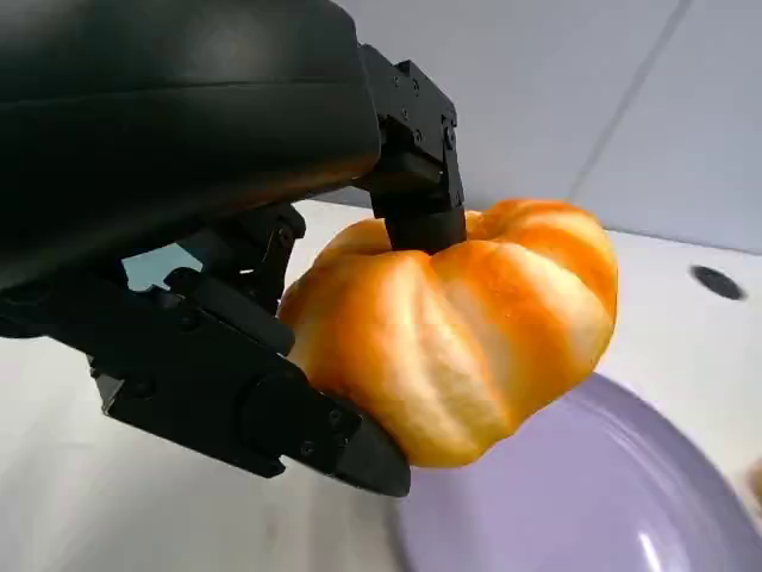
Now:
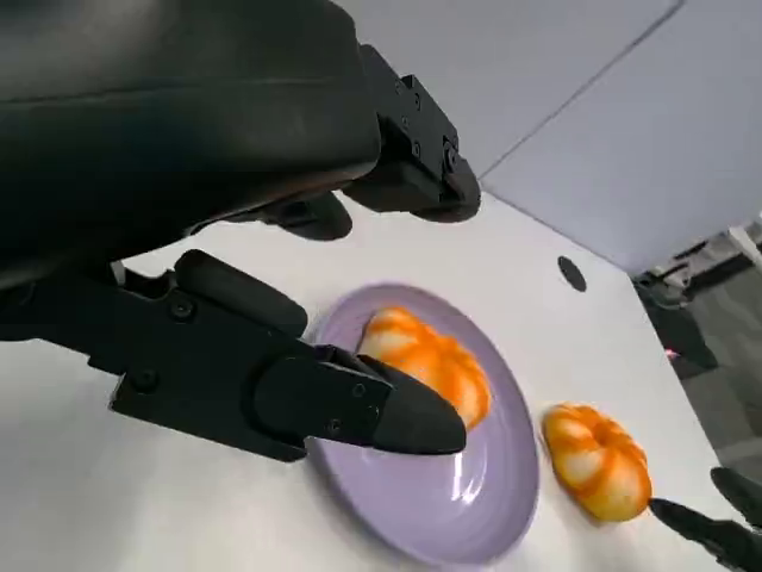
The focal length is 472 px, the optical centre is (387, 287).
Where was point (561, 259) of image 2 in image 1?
[695, 269]
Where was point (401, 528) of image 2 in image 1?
out of view
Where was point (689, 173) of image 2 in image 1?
out of view
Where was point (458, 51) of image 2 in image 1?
[489, 85]
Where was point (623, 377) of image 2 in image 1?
out of view
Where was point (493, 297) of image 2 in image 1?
[620, 334]
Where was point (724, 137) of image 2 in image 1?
out of view
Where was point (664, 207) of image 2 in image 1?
out of view
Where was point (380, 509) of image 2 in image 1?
out of view
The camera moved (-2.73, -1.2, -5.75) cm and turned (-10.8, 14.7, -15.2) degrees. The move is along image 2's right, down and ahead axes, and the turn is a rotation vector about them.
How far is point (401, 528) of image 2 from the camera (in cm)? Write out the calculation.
Match in image 1: out of view, so can't triangulate
Depth by eye ≈ 27.5 cm
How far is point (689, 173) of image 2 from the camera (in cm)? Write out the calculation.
Match in image 1: out of view, so can't triangulate
Depth by eye ≈ 58.4 cm
